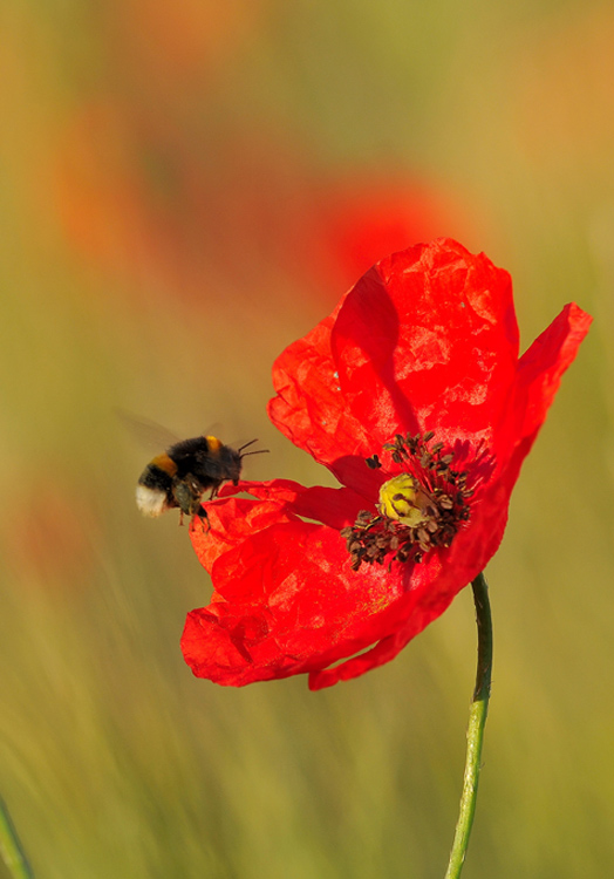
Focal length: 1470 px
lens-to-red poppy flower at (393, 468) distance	19.0 centimeters
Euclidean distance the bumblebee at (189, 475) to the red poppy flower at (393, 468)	3.2 centimeters
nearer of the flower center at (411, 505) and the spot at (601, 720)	The flower center at (411, 505)
